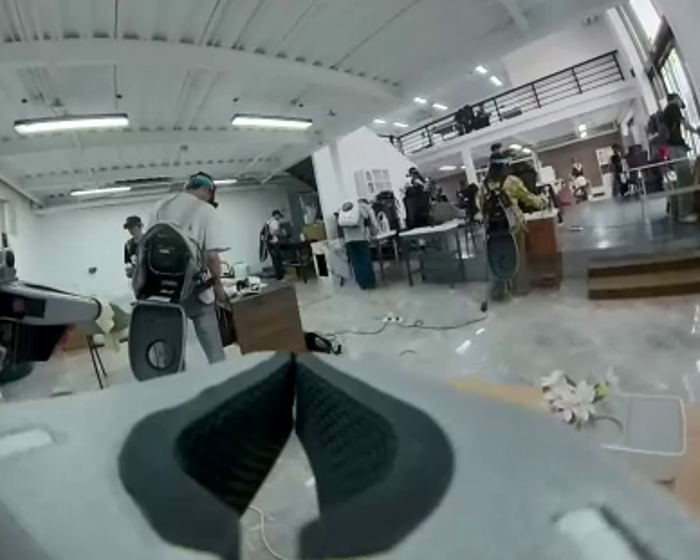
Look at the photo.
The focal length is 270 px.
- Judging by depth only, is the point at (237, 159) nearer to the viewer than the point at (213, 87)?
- No
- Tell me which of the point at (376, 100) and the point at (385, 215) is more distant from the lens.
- The point at (385, 215)
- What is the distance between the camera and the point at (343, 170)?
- 4.84 metres
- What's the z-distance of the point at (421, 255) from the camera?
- 4.18 metres
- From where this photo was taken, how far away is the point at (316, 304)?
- 4.02 metres
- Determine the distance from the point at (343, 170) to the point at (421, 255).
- 2.13 metres
